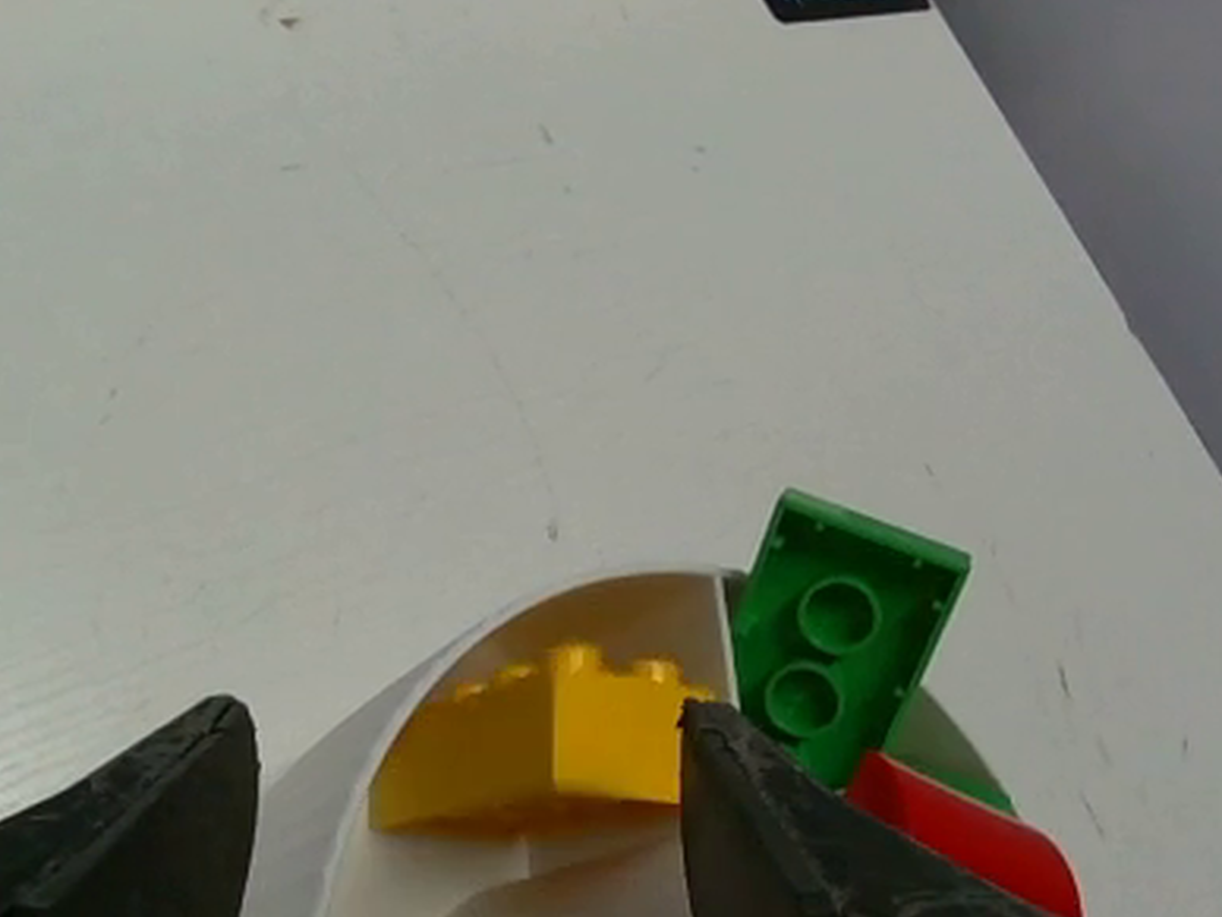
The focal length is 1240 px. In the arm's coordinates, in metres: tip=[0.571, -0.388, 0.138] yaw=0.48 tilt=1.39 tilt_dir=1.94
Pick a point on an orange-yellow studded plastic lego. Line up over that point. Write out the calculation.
Orange-yellow studded plastic lego: at (565, 732)
Going straight down, the gripper lands at: (185, 909)
Gap right in the image ≈ 0.027 m
Gap up in the image ≈ 0.011 m
Image right, in the arm's axes = (cos(yaw), sin(yaw)) = (cos(0.48), sin(0.48)) = (0.887, 0.462)
Image up, in the arm's axes = (-sin(yaw), cos(yaw)) = (-0.462, 0.887)
Move = gap right × image right + gap up × image up = 0.027 × (0.887, 0.462) + 0.011 × (-0.462, 0.887) = (0.019, 0.022) m
Goal = tip + move = (0.571, -0.388) + (0.019, 0.022) = (0.590, -0.366) m
Length of the move = √(0.019² + 0.022²) = 0.029 m
Lined up before the move (within 0.02 m)? 0.029 ≥ 0.02, so no
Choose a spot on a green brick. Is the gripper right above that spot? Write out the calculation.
Green brick: at (842, 609)
Going straight down, the gripper lands at: (185, 909)
Gap right in the image ≈ 0.070 m
Gap up in the image ≈ 0.035 m
Image right, in the arm's axes = (cos(yaw), sin(yaw)) = (cos(0.48), sin(0.48)) = (0.887, 0.462)
Image up, in the arm's axes = (-sin(yaw), cos(yaw)) = (-0.462, 0.887)
Move = gap right × image right + gap up × image up = 0.070 × (0.887, 0.462) + 0.035 × (-0.462, 0.887) = (0.046, 0.063) m
Goal = tip + move = (0.571, -0.388) + (0.046, 0.063) = (0.617, -0.325) m
Length of the move = √(0.046² + 0.063²) = 0.078 m
Lined up (within 0.02 m)? 0.078 ≥ 0.02, so no
